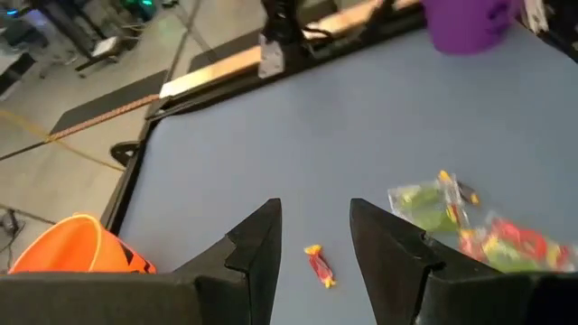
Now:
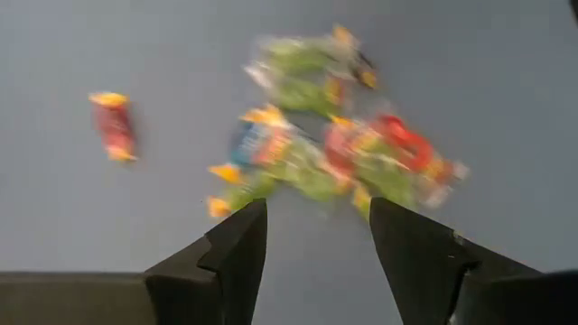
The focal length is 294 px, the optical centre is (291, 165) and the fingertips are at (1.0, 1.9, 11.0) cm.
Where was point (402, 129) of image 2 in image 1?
[515, 228]
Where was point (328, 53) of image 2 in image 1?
[439, 189]
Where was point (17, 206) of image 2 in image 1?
out of view
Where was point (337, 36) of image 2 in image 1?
[442, 177]
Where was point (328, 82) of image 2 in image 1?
[446, 208]
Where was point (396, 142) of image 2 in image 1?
[515, 239]
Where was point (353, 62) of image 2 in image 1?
[459, 191]
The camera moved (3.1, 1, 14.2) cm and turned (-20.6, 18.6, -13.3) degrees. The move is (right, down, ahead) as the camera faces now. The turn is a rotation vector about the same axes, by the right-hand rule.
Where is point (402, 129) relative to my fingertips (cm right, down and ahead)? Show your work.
Match in image 1: (515, 228)
Lens distortion: small, but the parallax is too slight for a reliable depth
Estimated depth: about 20.1 cm
Right of the camera = (x - centre x) * depth / focal length = (402 - 291) * 20.1 / 294 = 7.6 cm
Down from the camera = (y - centre y) * depth / focal length = (129 - 165) * 20.1 / 294 = -2.5 cm
Offset = (right, down, depth) - fingertips = (7.6, -2.5, 20.1) - (1.0, 1.9, 11.0) = (6.6, -4.4, 9.1) cm
Between the fingers? no
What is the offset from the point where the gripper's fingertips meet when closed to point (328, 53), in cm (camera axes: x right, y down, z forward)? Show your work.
Match in image 1: (439, 189)
Lens distortion: small
Without the rotation = (439, 189) rotated by (20.6, -18.6, 13.3) degrees = (338, 105)
Disparity in y = 105 - 53 = 52 px
Pixels from centre = 105 - 165 = -60 px
Depth = (focal length * move down - pixels from centre * move ahead) / disparity = (294 * 1 - (-60) * 14.2) / 52 = (294 - (-852)) / 52 = 1146 / 52 = 22.0 cm
Right of the camera = (x - centre x) * depth / focal length = (328 - 291) * 22.0 / 294 = 2.8 cm
Down from the camera = (y - centre y) * depth / focal length = (53 - 165) * 22.0 / 294 = -8.4 cm
Offset = (right, down, depth) - fingertips = (2.8, -8.4, 22.0) - (1.0, 1.9, 11.0) = (1.8, -10.3, 11.0) cm
Between the fingers? no
